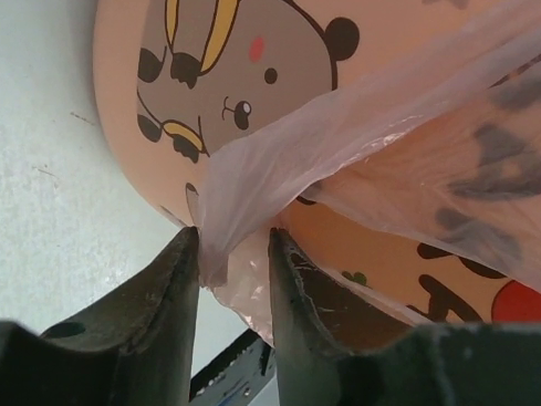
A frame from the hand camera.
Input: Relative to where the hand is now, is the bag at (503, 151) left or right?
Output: right
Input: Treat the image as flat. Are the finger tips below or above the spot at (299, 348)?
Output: above
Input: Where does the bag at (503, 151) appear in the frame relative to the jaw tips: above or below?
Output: above
